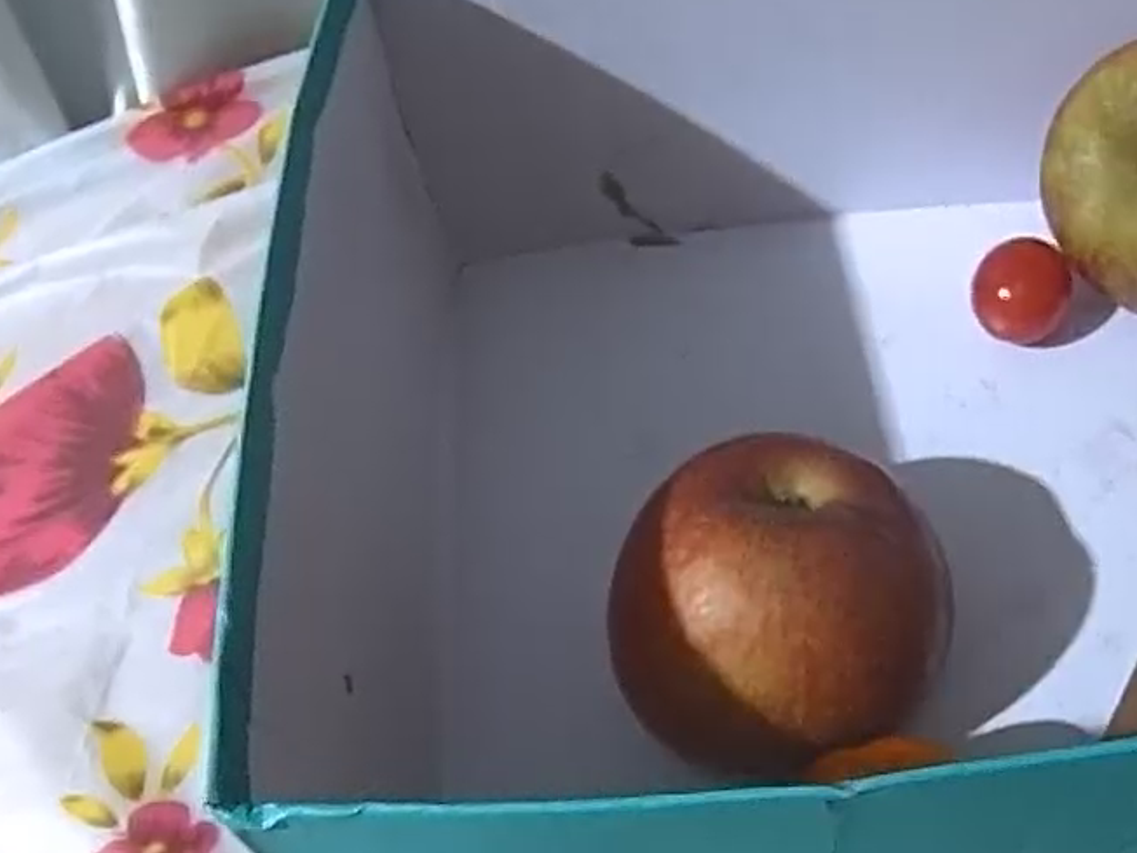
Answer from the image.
For the slowest grab of the red apple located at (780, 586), should the gripper parked at the right or left edge of the picture be used?
left

Nudging the red apple so it sits further from the image's vertical centre line means moving it which way, left or right?
right

